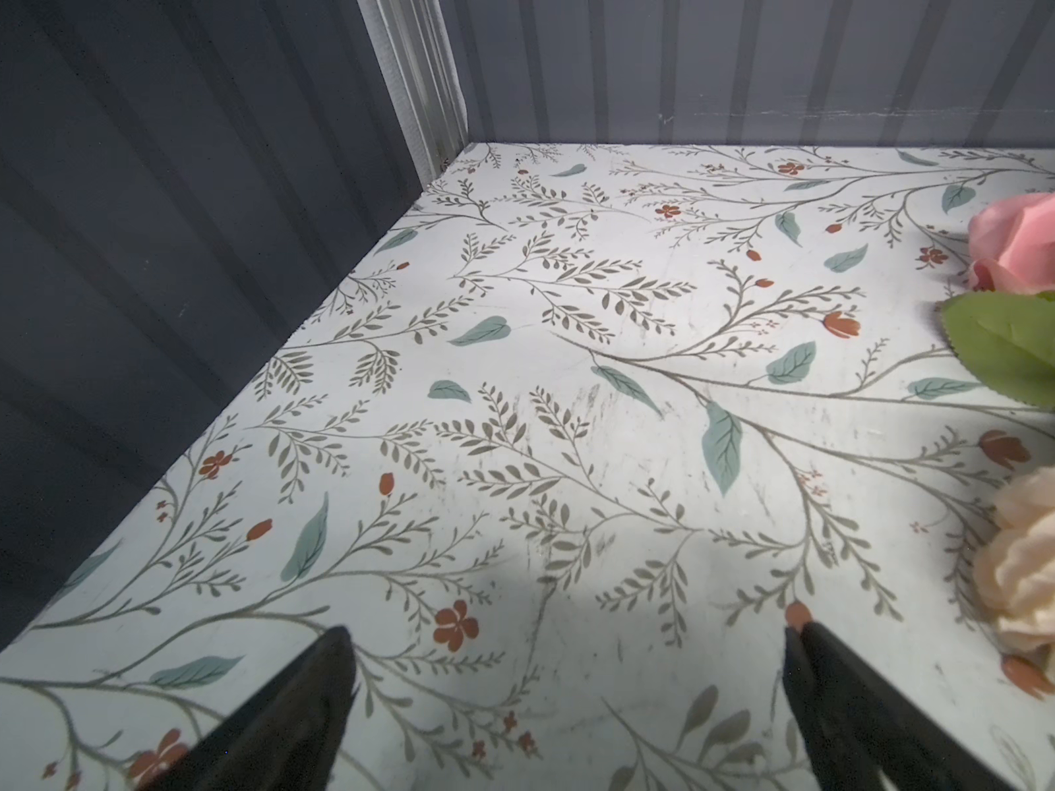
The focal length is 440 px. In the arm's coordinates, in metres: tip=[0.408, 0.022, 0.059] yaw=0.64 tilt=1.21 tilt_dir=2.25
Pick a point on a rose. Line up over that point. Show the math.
Rose: pixel (1017, 232)
Where the gripper would land: (588, 694)
Error right in the image ≈ 0.181 m
Error up in the image ≈ 0.139 m
Image right, in the arm's axes = (cos(yaw), sin(yaw)) = (cos(0.64), sin(0.64)) = (0.802, 0.597)
Image up, in the arm's axes = (-sin(yaw), cos(yaw)) = (-0.597, 0.802)
Move = error right × image right + error up × image up = 0.181 × (0.802, 0.597) + 0.139 × (-0.597, 0.802) = (0.062, 0.220) m
New position = tip + move = (0.408, 0.022) + (0.062, 0.220) = (0.470, 0.242) m
Distance to move = √(0.062² + 0.220²) = 0.229 m
Lined up to begin with (within 0.02 m)? 0.229 ≥ 0.02, so no
